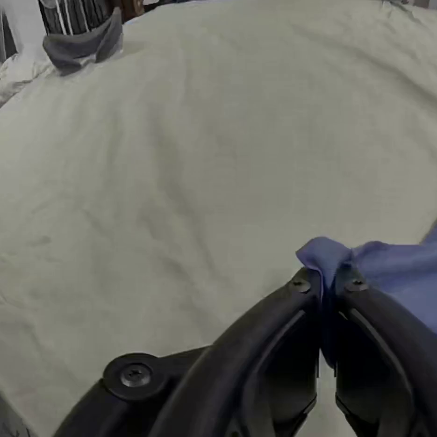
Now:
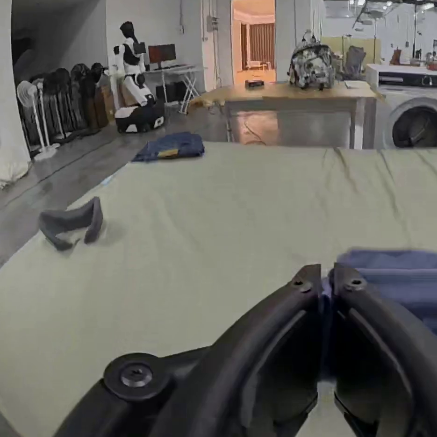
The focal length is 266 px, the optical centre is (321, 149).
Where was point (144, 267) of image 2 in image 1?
[162, 66]
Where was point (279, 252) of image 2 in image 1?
[341, 52]
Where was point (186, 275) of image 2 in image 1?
[216, 68]
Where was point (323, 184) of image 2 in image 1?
[385, 18]
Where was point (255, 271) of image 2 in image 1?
[312, 65]
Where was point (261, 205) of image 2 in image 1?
[315, 22]
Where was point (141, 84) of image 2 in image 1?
out of view
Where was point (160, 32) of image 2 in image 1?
out of view
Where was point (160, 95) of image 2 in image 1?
out of view
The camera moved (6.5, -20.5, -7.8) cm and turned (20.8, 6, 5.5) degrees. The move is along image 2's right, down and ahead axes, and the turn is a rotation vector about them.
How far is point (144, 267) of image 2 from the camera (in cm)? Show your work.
Match in image 1: (162, 66)
Lens distortion: too large to triangulate
Depth by eye ≈ 41.1 cm
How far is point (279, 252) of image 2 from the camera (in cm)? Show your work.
Match in image 1: (341, 52)
Lens distortion: too large to triangulate
Depth by eye ≈ 49.9 cm
